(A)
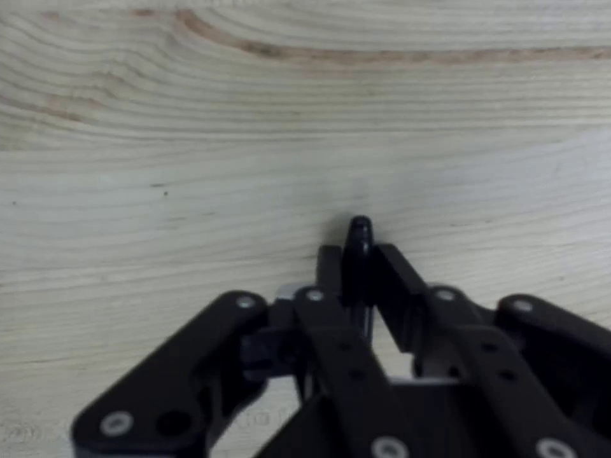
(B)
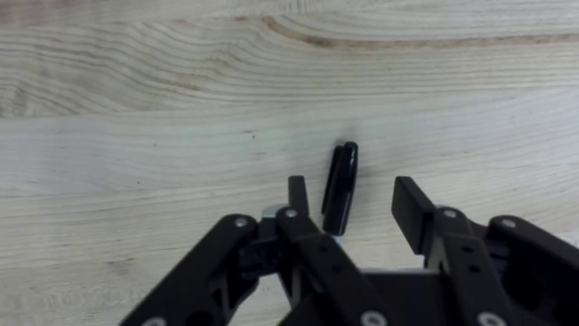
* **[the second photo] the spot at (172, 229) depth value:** 186 millimetres
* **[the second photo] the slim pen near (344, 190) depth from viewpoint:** 174 millimetres
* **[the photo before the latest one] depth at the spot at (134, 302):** 167 millimetres
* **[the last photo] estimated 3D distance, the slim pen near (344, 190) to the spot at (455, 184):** 64 millimetres
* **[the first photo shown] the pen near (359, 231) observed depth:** 161 millimetres
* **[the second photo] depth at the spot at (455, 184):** 184 millimetres
